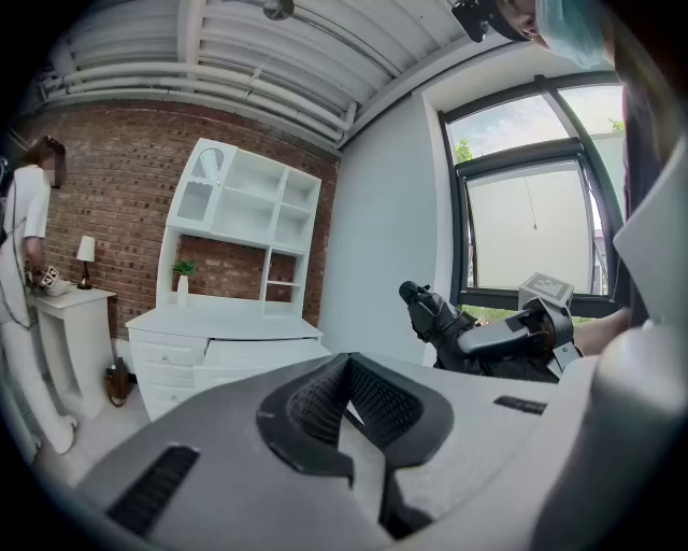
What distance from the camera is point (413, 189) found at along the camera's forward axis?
90.7 cm

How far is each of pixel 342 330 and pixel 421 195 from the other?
1146 millimetres

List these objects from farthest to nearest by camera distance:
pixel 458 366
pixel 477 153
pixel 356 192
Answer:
1. pixel 356 192
2. pixel 477 153
3. pixel 458 366

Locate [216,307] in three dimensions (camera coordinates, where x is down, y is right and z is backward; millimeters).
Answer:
(251, -970, -1030)

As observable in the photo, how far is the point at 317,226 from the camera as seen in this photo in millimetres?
1631

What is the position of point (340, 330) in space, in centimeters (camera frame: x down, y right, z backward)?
(48.1, -4.2, -133.0)

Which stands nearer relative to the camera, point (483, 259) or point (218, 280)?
point (483, 259)

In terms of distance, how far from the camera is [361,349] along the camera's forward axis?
1.10 m

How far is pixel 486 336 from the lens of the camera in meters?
0.14

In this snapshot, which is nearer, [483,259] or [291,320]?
[483,259]

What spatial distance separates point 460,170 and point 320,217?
4.311 feet

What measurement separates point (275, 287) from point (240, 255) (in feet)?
1.36

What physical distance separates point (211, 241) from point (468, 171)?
6.448 ft

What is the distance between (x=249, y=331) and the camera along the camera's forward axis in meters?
0.77

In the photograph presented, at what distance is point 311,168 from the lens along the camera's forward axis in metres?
1.57

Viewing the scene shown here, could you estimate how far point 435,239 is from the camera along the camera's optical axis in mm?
768

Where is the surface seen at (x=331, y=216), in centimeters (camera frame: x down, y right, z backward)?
(-62.6, -14.8, -171.8)

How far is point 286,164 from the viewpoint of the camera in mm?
1414

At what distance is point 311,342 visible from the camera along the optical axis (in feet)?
2.89

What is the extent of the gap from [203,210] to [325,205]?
1156mm

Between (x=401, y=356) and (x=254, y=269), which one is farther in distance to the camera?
(x=254, y=269)

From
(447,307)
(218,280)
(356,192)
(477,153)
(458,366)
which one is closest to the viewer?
(458,366)

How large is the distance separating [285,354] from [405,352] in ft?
2.07
